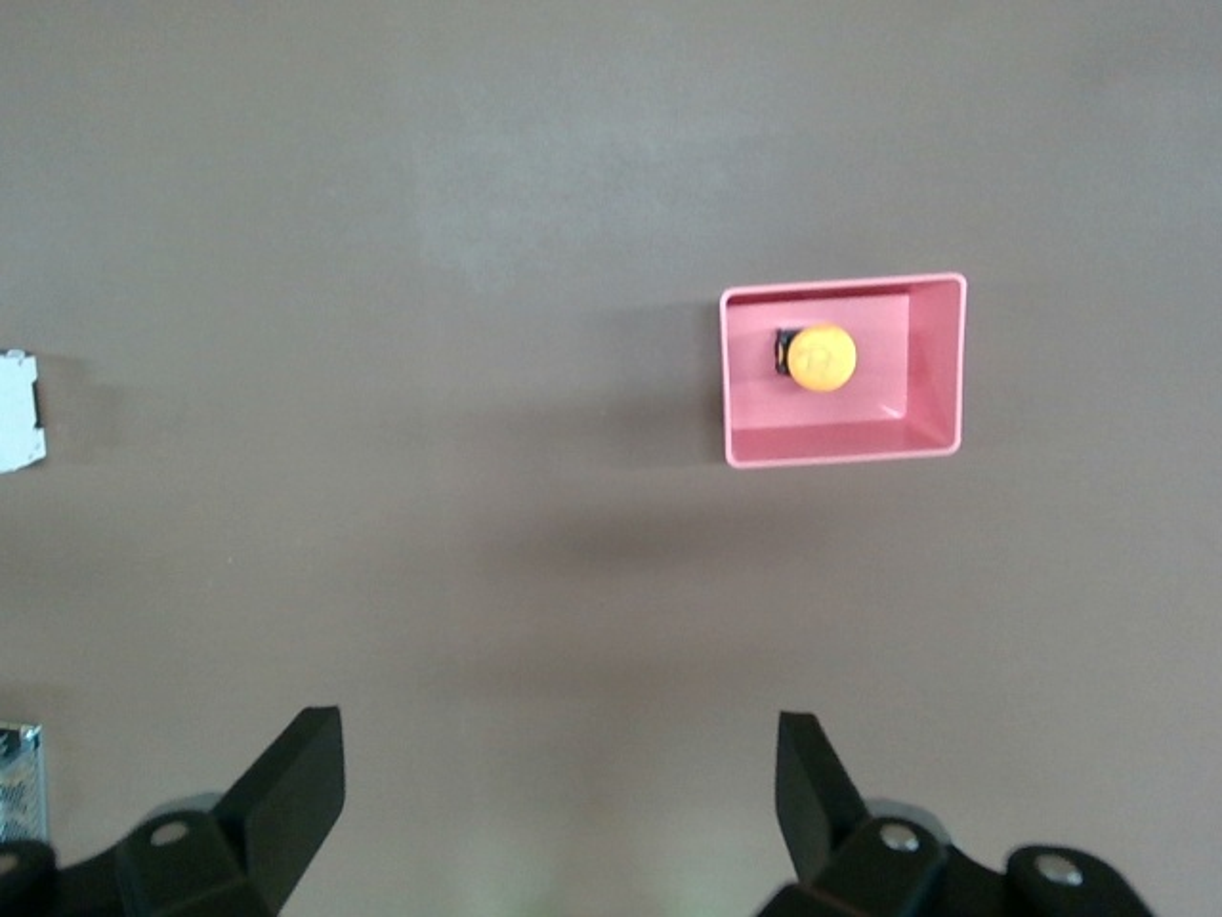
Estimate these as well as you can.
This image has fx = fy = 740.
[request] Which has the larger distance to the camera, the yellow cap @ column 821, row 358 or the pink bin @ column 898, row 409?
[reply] I'd go with the pink bin.
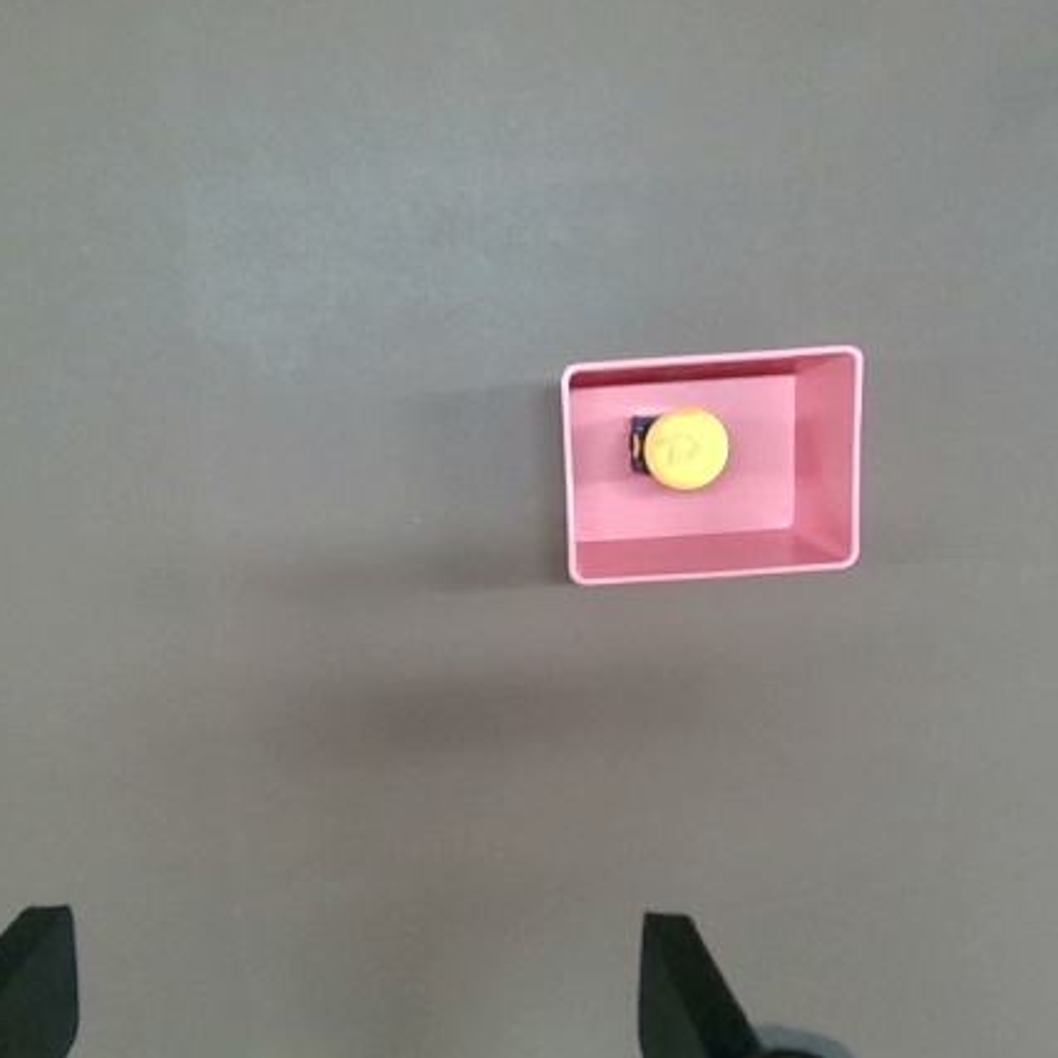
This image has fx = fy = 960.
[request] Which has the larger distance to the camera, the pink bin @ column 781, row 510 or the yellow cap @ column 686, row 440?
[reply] I'd go with the pink bin.
